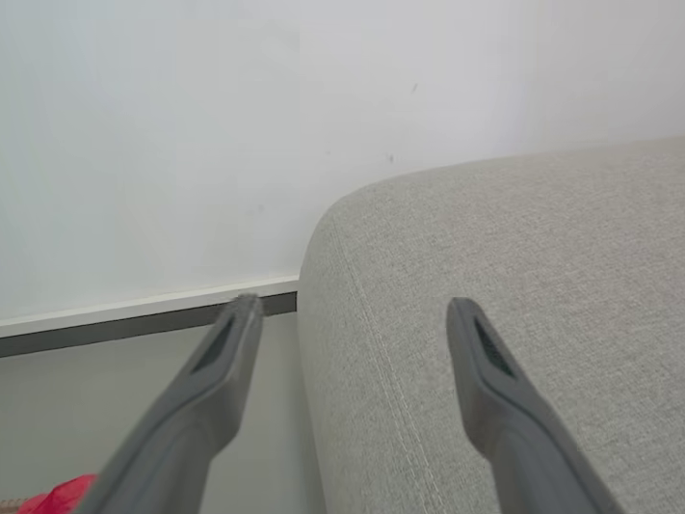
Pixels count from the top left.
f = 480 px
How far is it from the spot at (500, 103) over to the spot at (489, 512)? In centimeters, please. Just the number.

60.7

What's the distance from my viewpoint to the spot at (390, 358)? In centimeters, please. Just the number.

26.8

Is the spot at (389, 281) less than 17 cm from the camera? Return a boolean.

false

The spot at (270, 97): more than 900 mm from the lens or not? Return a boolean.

false

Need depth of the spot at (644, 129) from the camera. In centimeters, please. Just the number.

72.5

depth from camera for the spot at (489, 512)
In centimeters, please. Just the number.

18.4

